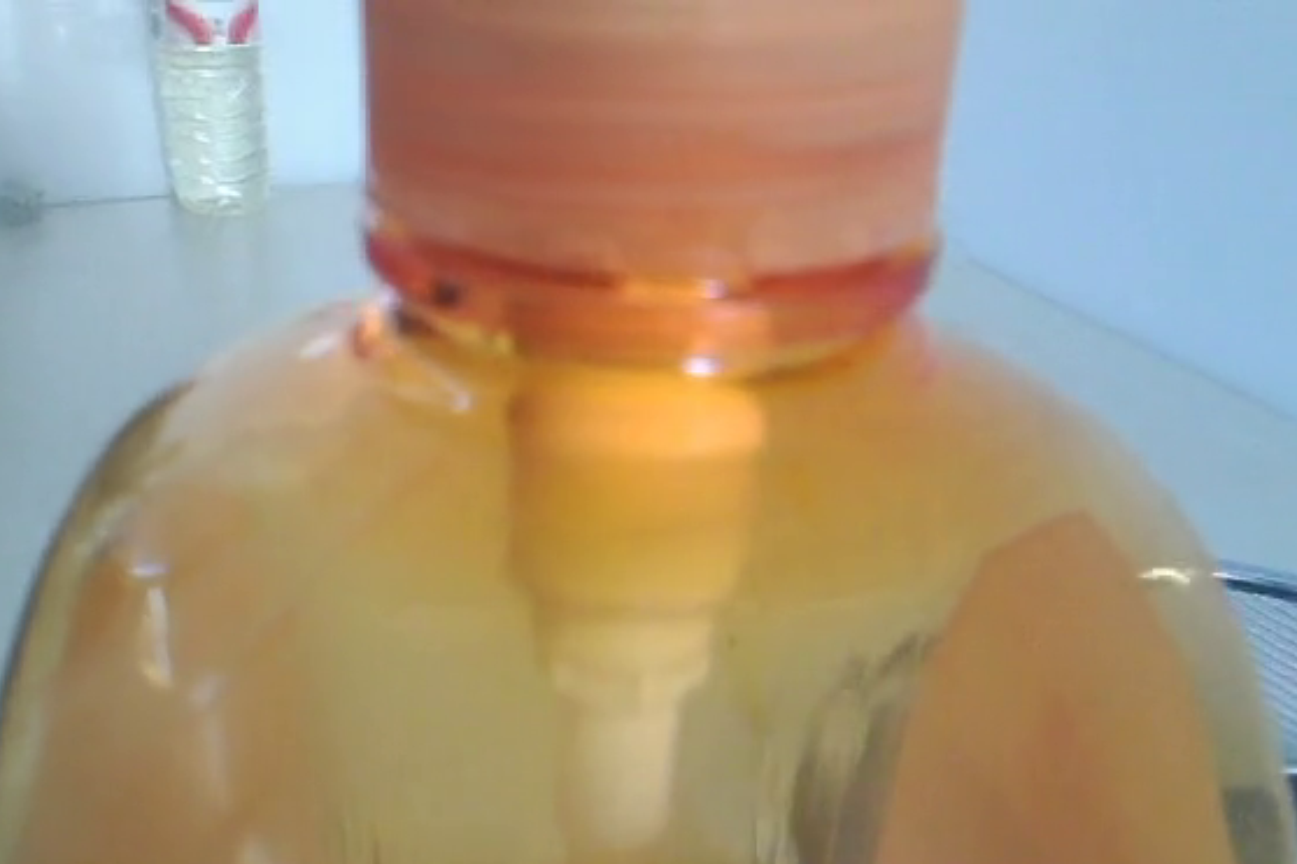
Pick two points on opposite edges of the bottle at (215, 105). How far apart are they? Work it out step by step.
Real size ~ 5.9 cm
Edge pixels: (162, 109), (262, 103)
Apparent size = sqrt((262 - 162)**2 + (109 - 103)**2) = 100 px
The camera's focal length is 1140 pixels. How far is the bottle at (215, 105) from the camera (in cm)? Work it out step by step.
Distance from the camera = focal length * real size / apparent size = 1140 * 5.9 / 100 = 67.3 cm
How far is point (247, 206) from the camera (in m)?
0.751
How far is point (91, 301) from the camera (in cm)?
61.4
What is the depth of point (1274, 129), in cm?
54.7
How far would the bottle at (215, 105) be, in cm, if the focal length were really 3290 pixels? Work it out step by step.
Distance from the camera = focal length * real size / apparent size = 3290 * 5.9 / 100 = 194.1 cm
